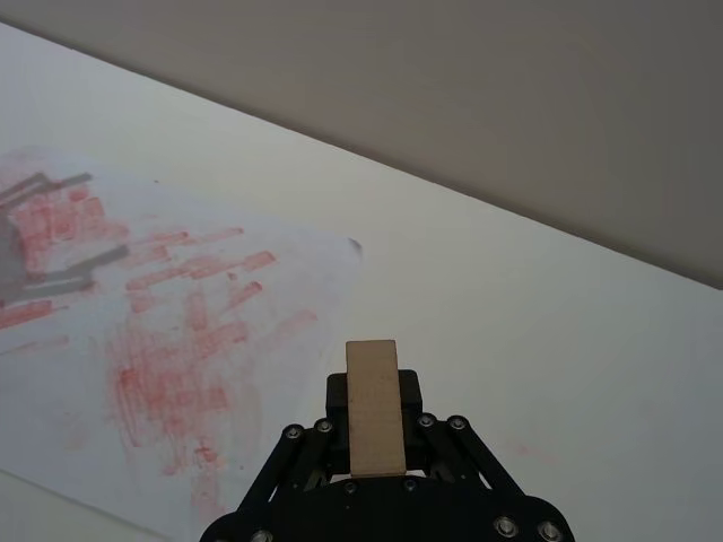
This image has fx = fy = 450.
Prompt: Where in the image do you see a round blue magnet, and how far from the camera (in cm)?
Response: not in this picture

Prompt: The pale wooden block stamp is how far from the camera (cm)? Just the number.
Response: 14.4

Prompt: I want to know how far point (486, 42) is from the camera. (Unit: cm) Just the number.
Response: 28.2

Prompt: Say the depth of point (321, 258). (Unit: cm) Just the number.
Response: 31.9

